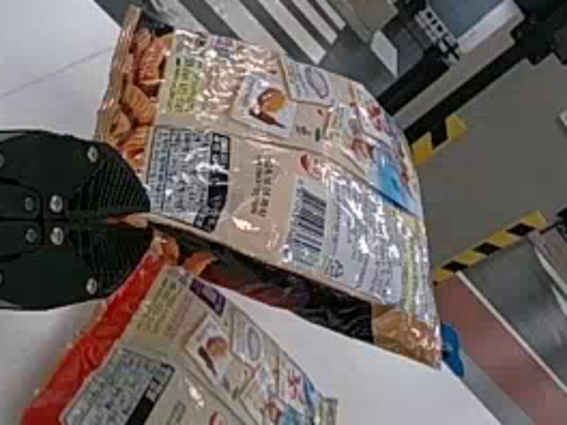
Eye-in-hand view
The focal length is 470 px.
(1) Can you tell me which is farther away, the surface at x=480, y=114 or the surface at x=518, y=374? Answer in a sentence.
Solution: Given the surface at x=480, y=114 and the surface at x=518, y=374, the farther one from the lens is the surface at x=518, y=374.
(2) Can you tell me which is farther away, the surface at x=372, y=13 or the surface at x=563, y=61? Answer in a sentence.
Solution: Given the surface at x=372, y=13 and the surface at x=563, y=61, the farther one from the lens is the surface at x=372, y=13.
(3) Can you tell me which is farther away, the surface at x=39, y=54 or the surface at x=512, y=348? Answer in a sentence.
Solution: Given the surface at x=39, y=54 and the surface at x=512, y=348, the farther one from the lens is the surface at x=512, y=348.
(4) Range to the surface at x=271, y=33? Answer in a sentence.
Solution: The distance from the camera to the surface at x=271, y=33 comes out to 3.49 m.
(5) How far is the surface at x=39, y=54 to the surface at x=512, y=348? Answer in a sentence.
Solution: The surface at x=39, y=54 and the surface at x=512, y=348 are 3.91 m apart.
